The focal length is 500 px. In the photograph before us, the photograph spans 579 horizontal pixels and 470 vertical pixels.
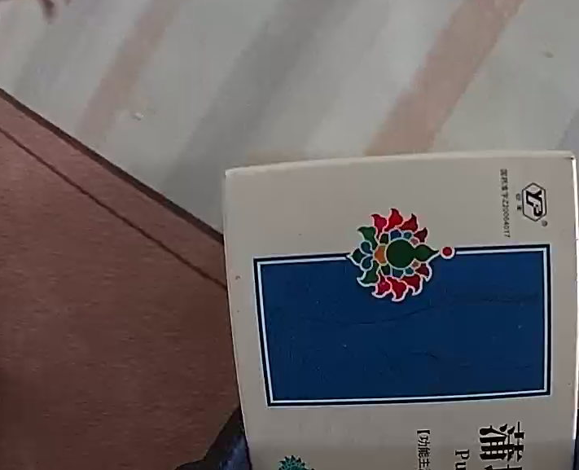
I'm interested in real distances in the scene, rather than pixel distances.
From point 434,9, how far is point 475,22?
0.039ft

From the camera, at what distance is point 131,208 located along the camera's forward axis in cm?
14.6

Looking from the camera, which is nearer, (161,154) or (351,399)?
(351,399)

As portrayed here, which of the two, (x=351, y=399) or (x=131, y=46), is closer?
(x=351, y=399)

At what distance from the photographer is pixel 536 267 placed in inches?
3.65

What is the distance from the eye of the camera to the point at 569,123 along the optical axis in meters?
0.12

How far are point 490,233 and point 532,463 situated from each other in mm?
51

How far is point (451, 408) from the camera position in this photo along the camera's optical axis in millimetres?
95

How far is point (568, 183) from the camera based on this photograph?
0.09 meters

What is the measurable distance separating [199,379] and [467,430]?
0.08m

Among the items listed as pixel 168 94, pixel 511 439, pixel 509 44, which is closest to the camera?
pixel 511 439

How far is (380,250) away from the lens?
0.10m

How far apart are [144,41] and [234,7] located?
3.0cm

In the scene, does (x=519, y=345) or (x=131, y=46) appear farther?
(x=131, y=46)

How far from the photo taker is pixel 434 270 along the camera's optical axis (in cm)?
9.7

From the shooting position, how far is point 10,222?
158mm

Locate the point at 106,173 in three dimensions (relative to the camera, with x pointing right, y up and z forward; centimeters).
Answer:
(-5.7, 1.9, 14.8)

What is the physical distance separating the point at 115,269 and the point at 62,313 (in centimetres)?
2.6

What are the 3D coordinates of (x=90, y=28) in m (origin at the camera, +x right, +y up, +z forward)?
(-0.070, 0.069, 0.151)

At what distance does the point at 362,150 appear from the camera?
128 millimetres

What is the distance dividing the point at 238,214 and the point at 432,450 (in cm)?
6.4

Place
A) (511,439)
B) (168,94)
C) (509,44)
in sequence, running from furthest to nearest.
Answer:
1. (168,94)
2. (509,44)
3. (511,439)

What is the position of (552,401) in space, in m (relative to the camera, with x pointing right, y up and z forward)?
(0.054, -0.035, 0.091)
